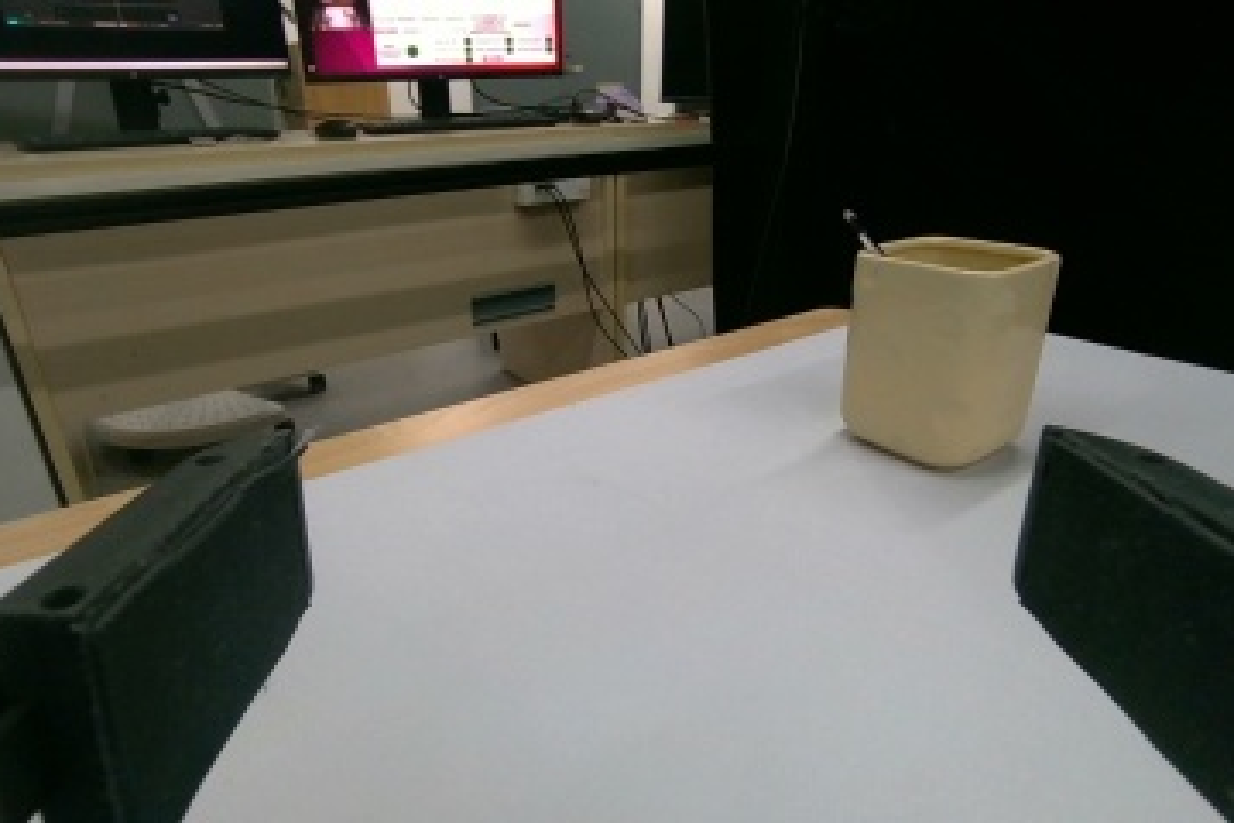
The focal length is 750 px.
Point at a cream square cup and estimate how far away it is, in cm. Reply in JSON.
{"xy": [951, 293], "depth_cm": 36.1}
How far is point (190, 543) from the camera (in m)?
0.07
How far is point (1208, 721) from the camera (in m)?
0.07
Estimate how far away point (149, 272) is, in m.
1.22
